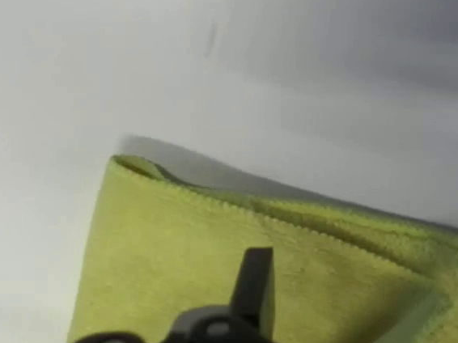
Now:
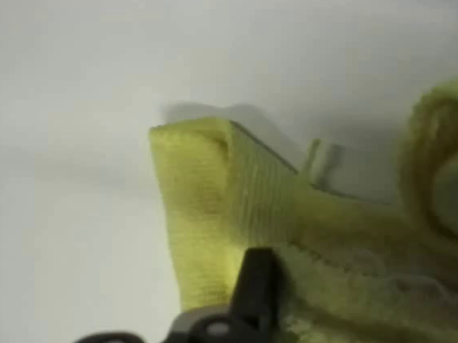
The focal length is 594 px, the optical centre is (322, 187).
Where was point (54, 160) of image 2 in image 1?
out of view
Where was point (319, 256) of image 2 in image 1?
out of view
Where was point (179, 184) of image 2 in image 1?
out of view
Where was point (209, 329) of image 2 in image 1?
on the gripper
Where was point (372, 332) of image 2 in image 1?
out of view
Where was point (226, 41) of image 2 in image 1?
out of view
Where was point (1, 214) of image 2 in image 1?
out of view
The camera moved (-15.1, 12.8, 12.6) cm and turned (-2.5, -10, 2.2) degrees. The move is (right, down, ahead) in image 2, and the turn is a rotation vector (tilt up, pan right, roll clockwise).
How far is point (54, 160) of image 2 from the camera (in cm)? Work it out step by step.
Same point in image 1: out of view, so can't triangulate
Depth by eye ≈ 18.5 cm
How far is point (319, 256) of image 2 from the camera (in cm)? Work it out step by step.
Same point in image 1: out of view, so can't triangulate
Depth by eye ≈ 15.8 cm
